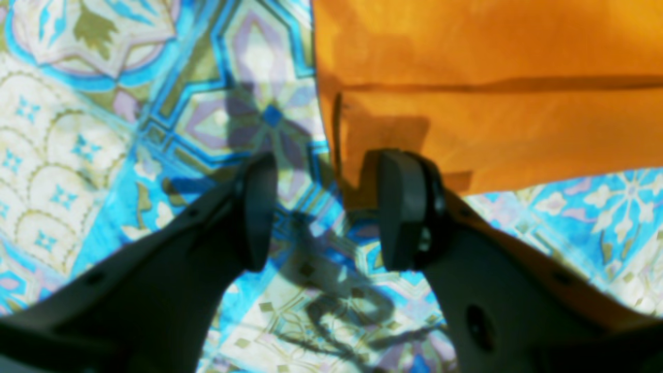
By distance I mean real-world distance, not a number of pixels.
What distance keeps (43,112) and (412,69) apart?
15.8 centimetres

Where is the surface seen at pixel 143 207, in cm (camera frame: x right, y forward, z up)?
(-9.5, 13.7, -0.9)

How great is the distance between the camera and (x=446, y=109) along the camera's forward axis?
112mm

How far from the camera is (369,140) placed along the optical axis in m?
0.116

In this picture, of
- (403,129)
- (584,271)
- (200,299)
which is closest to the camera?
(200,299)

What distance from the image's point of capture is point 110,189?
13.4cm

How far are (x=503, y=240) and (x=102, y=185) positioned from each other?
0.543ft

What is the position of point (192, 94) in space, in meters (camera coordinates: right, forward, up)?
(-0.063, 0.121, 0.041)

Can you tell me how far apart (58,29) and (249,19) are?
3.03 inches

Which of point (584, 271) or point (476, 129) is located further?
point (584, 271)

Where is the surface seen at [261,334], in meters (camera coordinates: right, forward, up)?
(-0.046, 0.170, -0.088)

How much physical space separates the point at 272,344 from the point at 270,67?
157 millimetres

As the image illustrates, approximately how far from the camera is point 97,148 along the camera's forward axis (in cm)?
12.7

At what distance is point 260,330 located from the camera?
0.169m

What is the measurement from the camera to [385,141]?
115 millimetres

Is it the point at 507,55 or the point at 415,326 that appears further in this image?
the point at 415,326

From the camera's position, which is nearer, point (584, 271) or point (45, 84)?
point (45, 84)

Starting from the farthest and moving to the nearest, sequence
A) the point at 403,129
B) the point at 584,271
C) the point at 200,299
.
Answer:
the point at 584,271 → the point at 403,129 → the point at 200,299

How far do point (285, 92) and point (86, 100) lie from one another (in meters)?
0.085

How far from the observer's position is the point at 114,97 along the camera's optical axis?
4.72 inches

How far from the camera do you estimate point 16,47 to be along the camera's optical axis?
111mm

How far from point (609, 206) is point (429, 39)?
0.134 m

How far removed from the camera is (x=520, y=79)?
124mm
